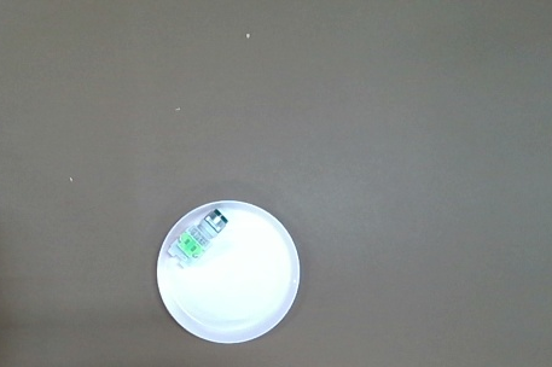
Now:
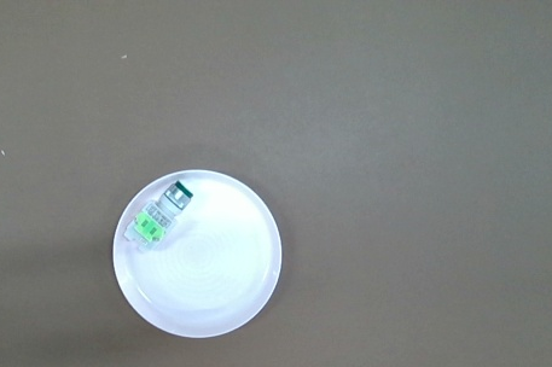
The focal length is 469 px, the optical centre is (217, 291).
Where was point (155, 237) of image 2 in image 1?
[194, 254]
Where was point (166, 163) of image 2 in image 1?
[206, 194]
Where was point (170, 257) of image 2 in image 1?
[205, 273]
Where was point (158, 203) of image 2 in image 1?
[199, 226]
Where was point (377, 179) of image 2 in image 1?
[380, 216]
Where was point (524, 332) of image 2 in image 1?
[506, 352]
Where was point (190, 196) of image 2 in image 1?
[225, 221]
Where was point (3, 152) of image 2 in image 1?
[71, 179]
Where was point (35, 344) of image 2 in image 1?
[81, 344]
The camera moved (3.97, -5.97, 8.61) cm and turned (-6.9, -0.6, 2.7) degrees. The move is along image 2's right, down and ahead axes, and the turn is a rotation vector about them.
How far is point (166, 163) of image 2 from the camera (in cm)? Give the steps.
Same point in image 1: (206, 194)
Lens distortion: small
With the camera's turn undone = (206, 194) rotated by (6.9, 0.6, -2.7) degrees = (205, 134)
Disparity in x = 205 − 166 = 39 px
Pixels from centre = 205 − 217 = -12 px
Depth = (focal length × move right − pixels from centre × move ahead) ÷ disparity = (469 × 3.97 − (-12) × 8.61) ÷ 39 = (1861.93 − (-103.32)) ÷ 39 = 1965.25 ÷ 39 = 50.4 cm
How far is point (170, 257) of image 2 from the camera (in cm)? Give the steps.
Same point in image 1: (205, 273)
Lens distortion: small
With the camera's turn undone = (205, 273) rotated by (6.9, 0.6, -2.7) degrees = (208, 216)
Disparity in y = 216 − 257 = -41 px
Pixels from centre = 216 − 291 = -75 px
Depth = (focal length × move down − pixels from centre × move ahead) ÷ disparity = (469 × (-5.97) − (-75) × 8.61) ÷ (-41) = (-2799.93 − (-645.75)) ÷ (-41) = -2154.18 ÷ (-41) = 52.5 cm
